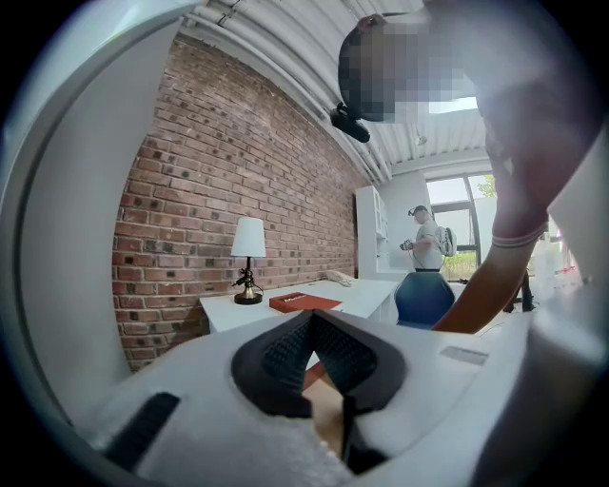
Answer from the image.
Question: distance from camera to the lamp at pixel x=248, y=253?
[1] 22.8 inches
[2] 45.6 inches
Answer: [1] 22.8 inches

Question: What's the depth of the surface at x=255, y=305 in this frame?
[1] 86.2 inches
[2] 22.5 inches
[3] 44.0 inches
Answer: [2] 22.5 inches

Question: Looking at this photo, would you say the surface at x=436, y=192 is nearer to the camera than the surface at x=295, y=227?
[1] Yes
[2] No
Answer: [2] No

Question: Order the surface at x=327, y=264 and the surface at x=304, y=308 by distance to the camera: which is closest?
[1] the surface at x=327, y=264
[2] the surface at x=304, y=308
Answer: [2] the surface at x=304, y=308

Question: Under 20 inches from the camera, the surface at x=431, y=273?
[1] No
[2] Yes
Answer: [1] No

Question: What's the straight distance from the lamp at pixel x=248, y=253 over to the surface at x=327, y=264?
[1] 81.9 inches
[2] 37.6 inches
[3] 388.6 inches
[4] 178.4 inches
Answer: [2] 37.6 inches

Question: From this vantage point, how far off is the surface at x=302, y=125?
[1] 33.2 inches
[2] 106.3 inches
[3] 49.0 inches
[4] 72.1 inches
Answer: [3] 49.0 inches

